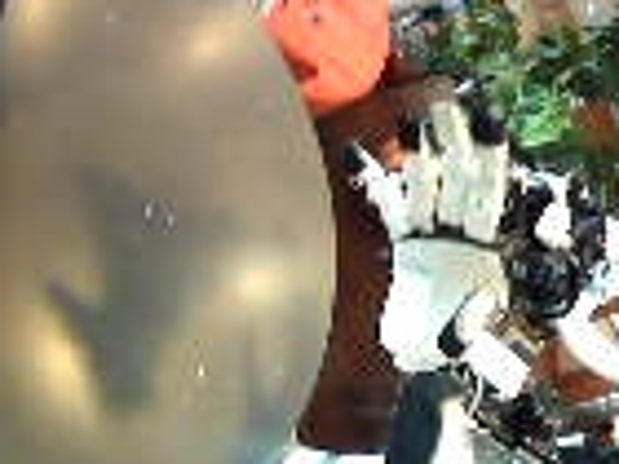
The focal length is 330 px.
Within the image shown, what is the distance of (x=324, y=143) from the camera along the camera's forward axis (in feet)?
6.960

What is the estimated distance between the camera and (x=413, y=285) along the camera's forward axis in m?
0.230

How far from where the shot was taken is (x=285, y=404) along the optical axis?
1.791 ft

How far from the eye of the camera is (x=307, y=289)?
65.6cm

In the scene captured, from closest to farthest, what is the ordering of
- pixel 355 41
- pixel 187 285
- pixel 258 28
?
pixel 187 285, pixel 258 28, pixel 355 41

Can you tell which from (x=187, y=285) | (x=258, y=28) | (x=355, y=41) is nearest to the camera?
(x=187, y=285)

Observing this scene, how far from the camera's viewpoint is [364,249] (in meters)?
2.223

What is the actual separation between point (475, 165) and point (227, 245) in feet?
1.426

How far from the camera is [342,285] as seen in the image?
6.482ft

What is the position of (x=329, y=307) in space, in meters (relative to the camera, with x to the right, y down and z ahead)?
(0.033, 0.146, 0.689)

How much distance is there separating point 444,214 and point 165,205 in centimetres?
39.3

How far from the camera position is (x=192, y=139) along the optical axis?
52.5 centimetres

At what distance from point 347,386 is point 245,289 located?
1.434 metres

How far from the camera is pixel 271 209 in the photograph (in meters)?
0.630

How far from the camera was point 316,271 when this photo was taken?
68.4cm

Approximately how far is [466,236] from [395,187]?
2.59 inches

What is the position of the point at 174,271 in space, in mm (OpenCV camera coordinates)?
(-181, 58, 473)

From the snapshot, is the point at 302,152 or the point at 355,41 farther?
the point at 355,41

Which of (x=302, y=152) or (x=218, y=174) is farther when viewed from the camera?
(x=302, y=152)

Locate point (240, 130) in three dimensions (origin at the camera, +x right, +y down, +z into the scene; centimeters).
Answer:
(-12.7, -16.9, 60.3)

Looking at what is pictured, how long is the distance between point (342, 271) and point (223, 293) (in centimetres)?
151.8

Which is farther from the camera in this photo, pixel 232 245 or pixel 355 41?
pixel 355 41

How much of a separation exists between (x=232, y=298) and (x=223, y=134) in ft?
0.836
